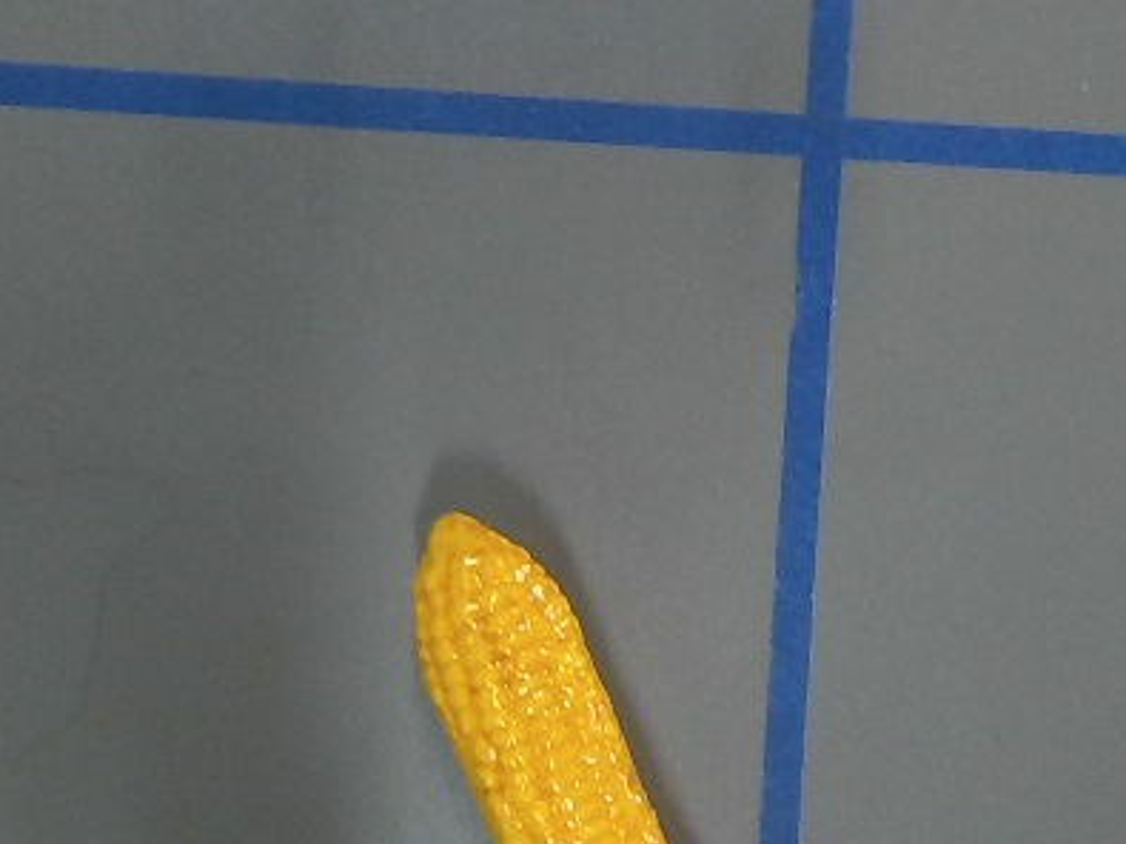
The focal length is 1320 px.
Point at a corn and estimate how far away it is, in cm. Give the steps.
Location: (574, 831)
Edge pixels: (489, 831), (636, 768)
Apparent size = √((636 - 489)² + (831 - 768)²) = 160 px
Physical size ≈ 3.6 cm
Depth = focal length × physical size / apparent size = 1320 × 3.6 / 160 = 29.7 cm
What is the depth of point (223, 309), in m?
0.314
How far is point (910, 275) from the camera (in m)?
0.322
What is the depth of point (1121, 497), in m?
0.329
